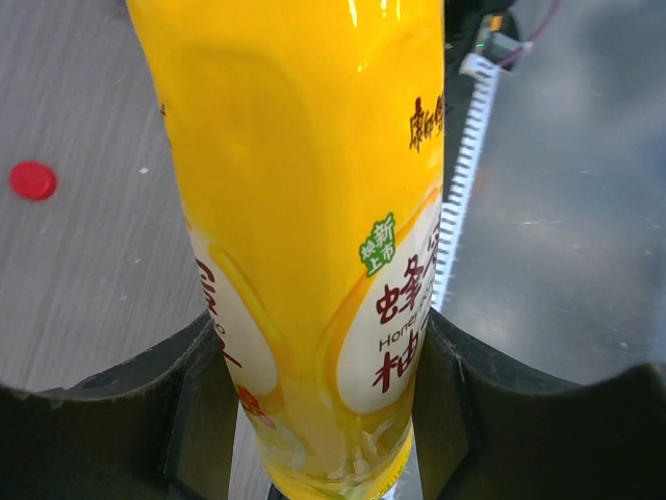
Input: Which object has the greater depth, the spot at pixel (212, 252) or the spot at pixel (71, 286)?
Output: spot at pixel (71, 286)
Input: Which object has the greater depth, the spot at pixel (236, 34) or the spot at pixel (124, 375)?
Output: spot at pixel (124, 375)
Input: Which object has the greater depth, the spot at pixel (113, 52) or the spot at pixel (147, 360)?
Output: spot at pixel (113, 52)
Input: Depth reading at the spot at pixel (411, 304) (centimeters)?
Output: 8.7
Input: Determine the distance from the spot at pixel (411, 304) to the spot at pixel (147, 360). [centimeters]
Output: 5.8
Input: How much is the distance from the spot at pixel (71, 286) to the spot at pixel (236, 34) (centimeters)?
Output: 36.6
